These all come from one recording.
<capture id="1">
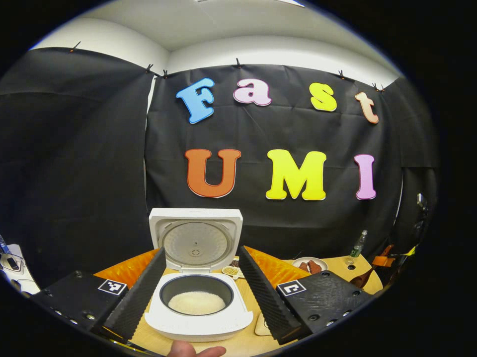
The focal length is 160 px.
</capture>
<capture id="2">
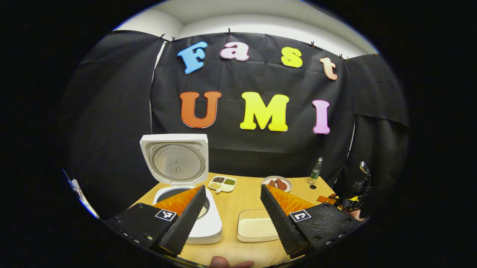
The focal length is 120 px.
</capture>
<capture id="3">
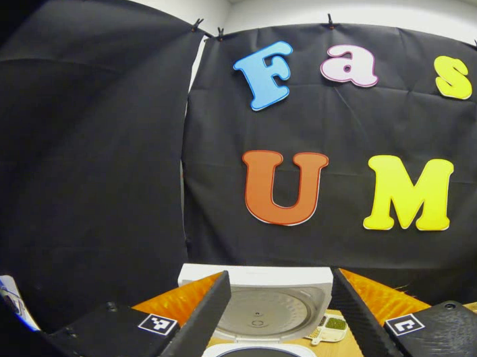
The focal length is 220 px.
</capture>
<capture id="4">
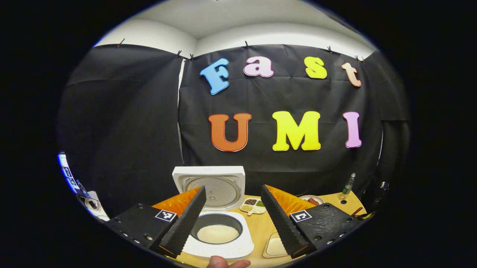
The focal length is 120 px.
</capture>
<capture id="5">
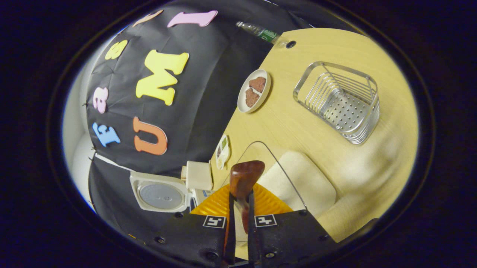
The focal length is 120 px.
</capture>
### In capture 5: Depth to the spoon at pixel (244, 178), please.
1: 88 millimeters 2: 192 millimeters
1

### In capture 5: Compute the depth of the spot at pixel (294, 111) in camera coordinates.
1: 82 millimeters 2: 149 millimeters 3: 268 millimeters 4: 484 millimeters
3

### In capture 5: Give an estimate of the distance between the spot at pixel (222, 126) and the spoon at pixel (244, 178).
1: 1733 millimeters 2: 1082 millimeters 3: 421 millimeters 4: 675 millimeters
4

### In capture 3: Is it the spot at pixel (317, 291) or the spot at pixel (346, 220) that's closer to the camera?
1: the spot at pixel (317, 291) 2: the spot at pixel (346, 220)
1

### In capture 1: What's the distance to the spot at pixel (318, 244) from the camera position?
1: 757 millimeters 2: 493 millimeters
1

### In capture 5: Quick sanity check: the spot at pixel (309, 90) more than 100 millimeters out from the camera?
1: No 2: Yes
2

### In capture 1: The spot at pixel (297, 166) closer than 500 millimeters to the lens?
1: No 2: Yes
1

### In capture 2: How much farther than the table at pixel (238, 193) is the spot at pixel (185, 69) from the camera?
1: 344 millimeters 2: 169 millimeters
2

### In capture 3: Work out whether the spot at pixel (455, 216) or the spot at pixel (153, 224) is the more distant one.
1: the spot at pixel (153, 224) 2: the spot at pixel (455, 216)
1

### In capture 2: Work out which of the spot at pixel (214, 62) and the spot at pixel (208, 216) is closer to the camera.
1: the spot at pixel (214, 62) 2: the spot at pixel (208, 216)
2

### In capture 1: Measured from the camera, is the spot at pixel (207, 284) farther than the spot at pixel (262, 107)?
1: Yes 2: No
2

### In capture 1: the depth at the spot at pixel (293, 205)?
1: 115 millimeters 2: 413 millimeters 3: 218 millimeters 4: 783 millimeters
4

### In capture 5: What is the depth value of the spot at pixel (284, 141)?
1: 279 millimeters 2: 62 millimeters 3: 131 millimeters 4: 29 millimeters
1

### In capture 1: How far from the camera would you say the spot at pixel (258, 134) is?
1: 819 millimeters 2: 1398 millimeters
1

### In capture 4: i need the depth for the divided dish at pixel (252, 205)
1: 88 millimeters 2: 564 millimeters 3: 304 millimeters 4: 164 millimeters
2

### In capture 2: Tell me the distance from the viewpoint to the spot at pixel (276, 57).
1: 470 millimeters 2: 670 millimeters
2

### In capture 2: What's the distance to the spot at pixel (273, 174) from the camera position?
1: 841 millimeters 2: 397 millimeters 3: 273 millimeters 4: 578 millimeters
1

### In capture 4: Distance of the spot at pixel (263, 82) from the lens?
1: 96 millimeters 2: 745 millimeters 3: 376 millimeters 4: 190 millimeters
2

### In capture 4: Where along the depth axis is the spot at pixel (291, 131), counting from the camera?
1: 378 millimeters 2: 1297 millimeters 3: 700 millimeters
3

